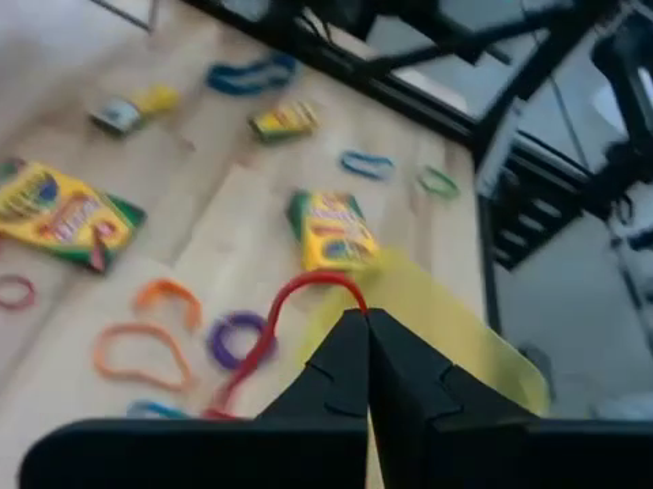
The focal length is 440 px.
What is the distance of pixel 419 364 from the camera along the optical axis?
75 mm

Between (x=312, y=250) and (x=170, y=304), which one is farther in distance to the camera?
(x=312, y=250)

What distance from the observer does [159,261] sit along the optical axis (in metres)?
0.36

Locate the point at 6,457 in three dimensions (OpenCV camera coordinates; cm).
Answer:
(-18.3, 12.1, 24.7)

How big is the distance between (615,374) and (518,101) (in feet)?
6.16

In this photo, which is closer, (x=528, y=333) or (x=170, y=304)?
(x=170, y=304)

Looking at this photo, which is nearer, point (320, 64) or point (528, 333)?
point (320, 64)

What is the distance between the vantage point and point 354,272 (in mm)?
414

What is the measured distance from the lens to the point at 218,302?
0.36 meters

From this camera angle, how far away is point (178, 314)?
0.34m

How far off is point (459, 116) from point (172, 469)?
2.572 feet

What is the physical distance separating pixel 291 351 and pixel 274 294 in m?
0.06

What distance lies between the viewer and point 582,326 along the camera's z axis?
2.13 metres

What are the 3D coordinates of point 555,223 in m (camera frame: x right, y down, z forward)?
(0.409, -0.038, 0.783)

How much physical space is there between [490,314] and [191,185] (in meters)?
0.35

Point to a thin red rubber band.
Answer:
(314, 276)

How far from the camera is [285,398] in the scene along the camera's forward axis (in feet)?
0.21

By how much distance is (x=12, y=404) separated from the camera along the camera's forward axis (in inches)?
10.38
